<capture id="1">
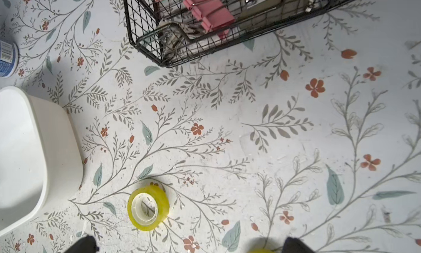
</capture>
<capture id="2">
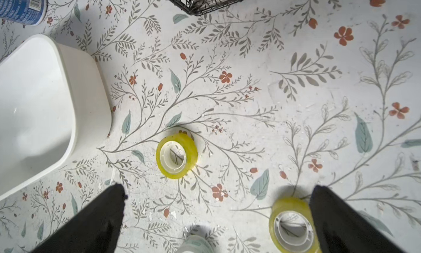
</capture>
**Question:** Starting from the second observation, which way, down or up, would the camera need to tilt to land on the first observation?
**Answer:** Up

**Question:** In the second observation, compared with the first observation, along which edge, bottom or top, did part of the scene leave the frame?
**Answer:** Top

